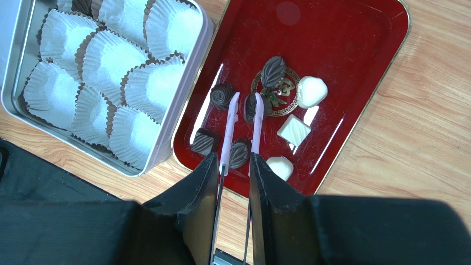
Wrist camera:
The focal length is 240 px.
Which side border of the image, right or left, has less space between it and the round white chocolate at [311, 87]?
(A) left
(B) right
(B)
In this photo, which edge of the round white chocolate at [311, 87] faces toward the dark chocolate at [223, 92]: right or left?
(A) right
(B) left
(B)
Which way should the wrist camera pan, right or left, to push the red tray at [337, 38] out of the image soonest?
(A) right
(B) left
(B)
